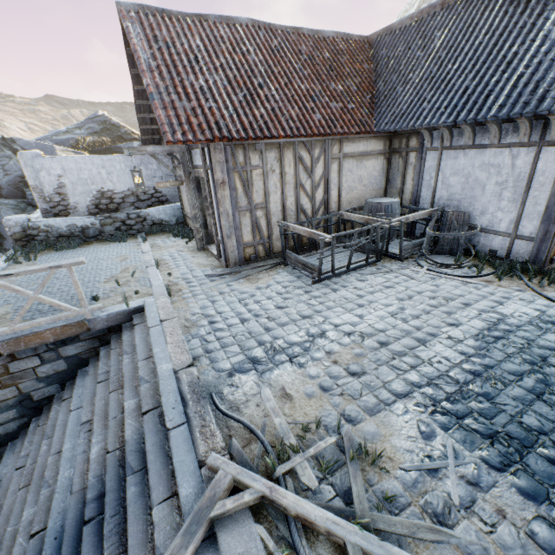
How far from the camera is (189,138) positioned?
5422 mm

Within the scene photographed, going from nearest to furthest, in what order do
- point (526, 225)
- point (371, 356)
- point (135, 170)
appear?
1. point (371, 356)
2. point (526, 225)
3. point (135, 170)

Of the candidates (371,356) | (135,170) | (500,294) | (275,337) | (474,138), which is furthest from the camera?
(135,170)

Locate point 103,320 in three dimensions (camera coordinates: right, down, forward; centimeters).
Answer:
(-339, 84, 541)

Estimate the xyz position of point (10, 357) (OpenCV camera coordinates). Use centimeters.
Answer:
(-479, 144, 499)

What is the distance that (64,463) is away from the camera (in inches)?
152

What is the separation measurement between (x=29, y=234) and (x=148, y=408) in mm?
10236

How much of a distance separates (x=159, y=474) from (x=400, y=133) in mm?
9016

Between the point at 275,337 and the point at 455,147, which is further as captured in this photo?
the point at 455,147

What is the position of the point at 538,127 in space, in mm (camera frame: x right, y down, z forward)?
(4930, -2846, 5250)

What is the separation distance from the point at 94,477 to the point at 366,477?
3147 millimetres

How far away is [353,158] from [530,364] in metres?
6.06

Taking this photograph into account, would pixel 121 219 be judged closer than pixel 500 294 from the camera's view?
No

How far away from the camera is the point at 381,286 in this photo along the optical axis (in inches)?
224

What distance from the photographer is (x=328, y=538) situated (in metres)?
2.08

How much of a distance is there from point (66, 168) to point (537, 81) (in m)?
13.1

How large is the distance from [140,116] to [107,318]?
704cm

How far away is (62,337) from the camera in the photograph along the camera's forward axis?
17.0ft

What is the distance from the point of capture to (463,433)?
9.03ft

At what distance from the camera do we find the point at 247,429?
9.66 ft

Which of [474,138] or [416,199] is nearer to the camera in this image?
[474,138]

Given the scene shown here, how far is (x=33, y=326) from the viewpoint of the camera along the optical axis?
16.1ft

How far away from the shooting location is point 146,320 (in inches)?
213
